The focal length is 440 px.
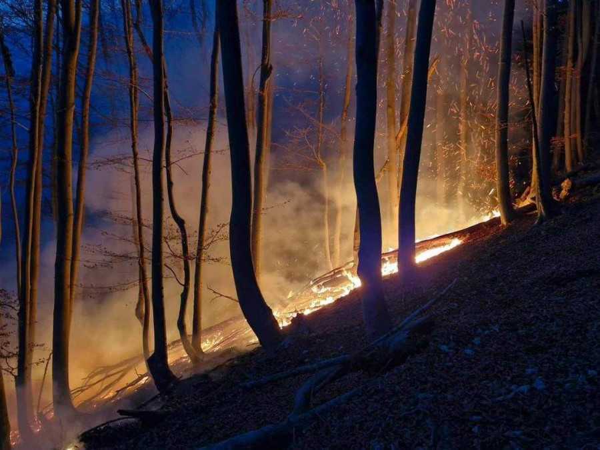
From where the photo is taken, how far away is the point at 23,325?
1154cm

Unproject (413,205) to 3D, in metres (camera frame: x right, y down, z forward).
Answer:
(1.91, -0.34, 7.45)

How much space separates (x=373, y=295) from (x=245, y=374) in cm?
246

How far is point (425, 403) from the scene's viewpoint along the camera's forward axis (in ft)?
10.3

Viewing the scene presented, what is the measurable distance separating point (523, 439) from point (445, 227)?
696 inches

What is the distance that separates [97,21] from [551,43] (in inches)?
418

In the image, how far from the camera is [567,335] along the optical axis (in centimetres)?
369

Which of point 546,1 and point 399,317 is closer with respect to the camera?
point 399,317

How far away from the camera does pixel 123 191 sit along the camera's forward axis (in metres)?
24.1

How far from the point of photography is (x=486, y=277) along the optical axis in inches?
284

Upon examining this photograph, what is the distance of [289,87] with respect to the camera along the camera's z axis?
1272 inches

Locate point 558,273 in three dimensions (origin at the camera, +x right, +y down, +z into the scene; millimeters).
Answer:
(3340, 621, 5727)

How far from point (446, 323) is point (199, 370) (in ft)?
24.7

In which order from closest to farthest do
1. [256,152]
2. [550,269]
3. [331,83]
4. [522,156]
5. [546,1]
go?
1. [550,269]
2. [546,1]
3. [256,152]
4. [522,156]
5. [331,83]

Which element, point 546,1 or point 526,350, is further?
point 546,1

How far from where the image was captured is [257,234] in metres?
12.6

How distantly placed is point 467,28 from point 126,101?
19.5m

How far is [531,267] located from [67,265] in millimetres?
9432

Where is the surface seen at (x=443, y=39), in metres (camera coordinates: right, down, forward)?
(6.61, -8.53, 20.39)

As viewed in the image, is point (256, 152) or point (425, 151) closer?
point (256, 152)

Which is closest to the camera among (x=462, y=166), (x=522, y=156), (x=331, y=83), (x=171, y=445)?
(x=171, y=445)

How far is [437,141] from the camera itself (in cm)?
2034

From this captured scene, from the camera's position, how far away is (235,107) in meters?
6.91
